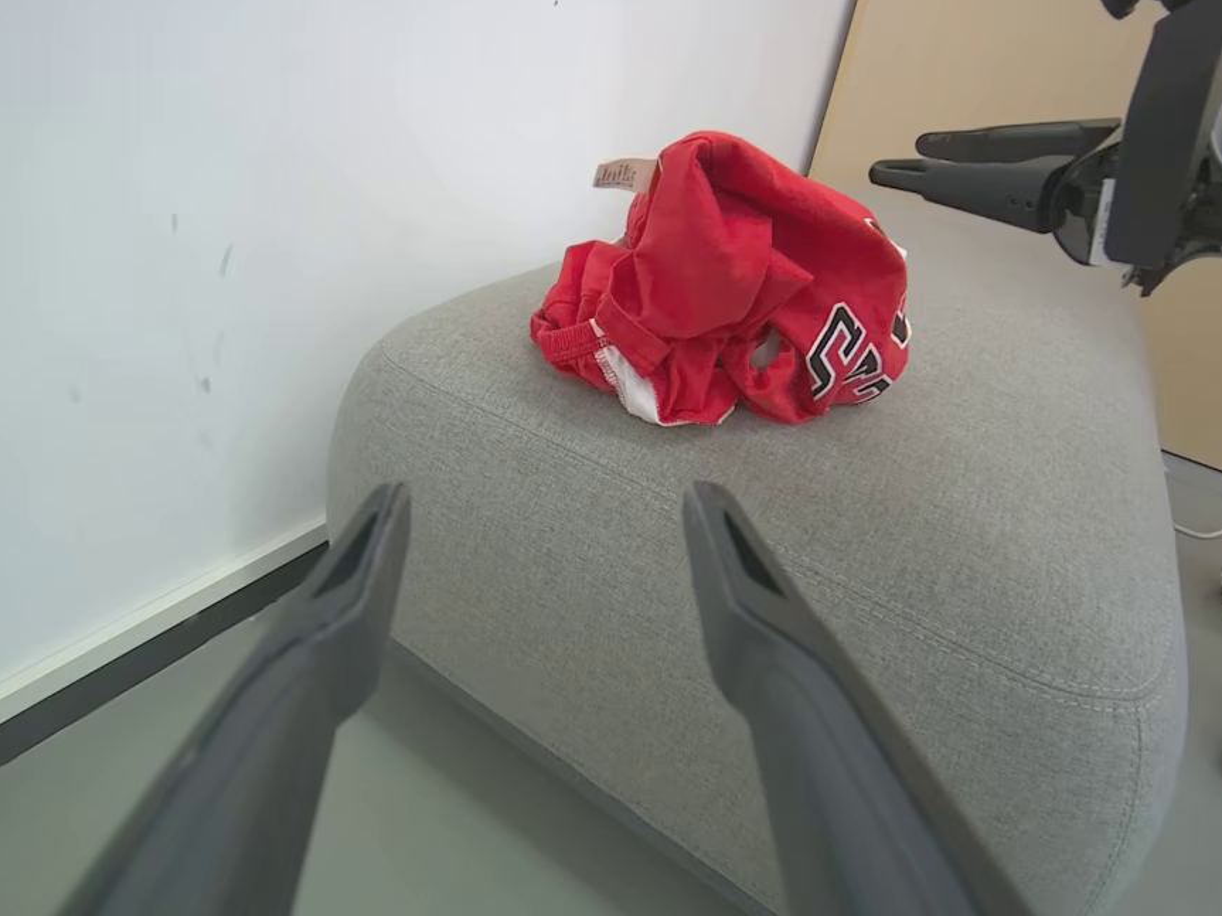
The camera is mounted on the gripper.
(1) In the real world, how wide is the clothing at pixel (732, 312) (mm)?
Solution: I'd estimate 176 mm.
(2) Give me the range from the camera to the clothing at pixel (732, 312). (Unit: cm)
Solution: The camera is 36.1 cm from the clothing at pixel (732, 312).
